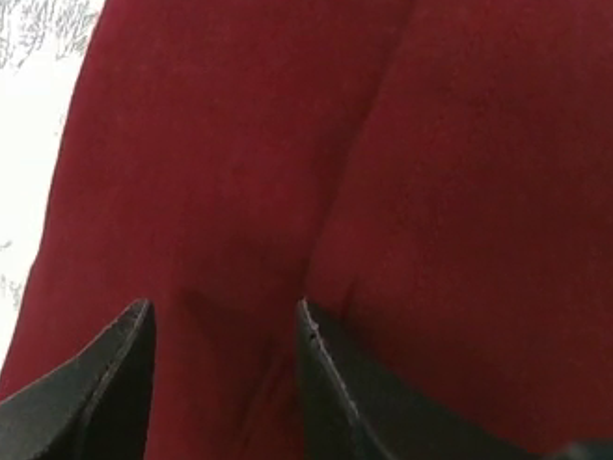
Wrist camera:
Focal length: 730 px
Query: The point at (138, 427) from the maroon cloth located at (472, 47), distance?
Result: Roughly 95 mm.
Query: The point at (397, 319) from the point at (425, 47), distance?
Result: Roughly 55 mm.
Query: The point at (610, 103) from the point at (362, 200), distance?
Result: Roughly 49 mm.
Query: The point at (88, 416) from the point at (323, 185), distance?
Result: Roughly 84 mm.
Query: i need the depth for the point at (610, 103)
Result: Roughly 138 mm.
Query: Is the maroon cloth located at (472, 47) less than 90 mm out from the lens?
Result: No.
